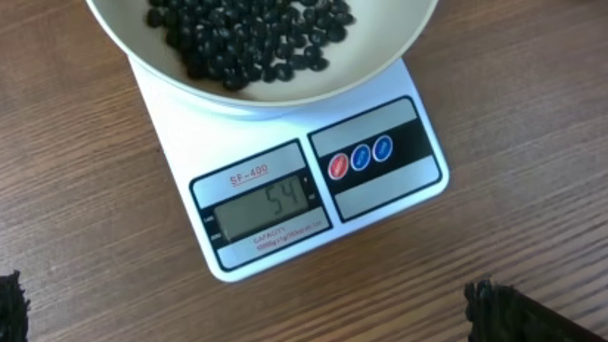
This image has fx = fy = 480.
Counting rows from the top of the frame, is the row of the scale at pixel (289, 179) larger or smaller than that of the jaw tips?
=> Smaller.
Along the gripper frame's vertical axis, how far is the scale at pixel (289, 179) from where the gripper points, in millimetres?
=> 70 mm down.
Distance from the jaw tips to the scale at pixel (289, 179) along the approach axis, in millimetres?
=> Approx. 165 mm.
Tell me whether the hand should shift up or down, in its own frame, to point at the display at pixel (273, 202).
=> Down.
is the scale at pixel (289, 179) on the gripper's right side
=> Yes.
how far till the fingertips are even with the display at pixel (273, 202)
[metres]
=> Approx. 0.157 m.
